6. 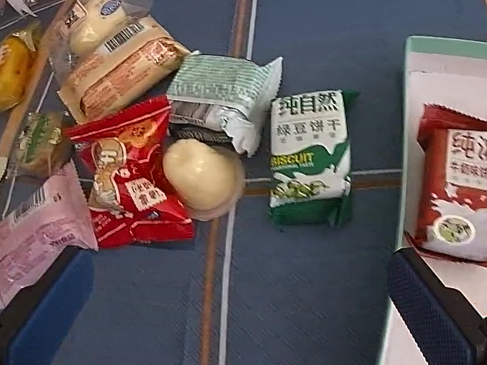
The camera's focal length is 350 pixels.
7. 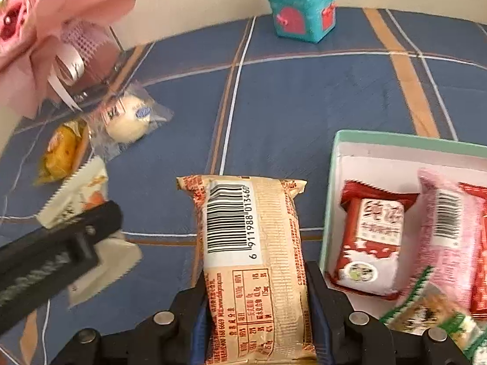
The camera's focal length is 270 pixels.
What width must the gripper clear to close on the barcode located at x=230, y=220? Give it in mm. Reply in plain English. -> Around 16 mm, I'd say.
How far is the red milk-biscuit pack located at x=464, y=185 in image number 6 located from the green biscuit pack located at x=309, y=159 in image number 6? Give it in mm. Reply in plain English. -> Just about 81 mm.
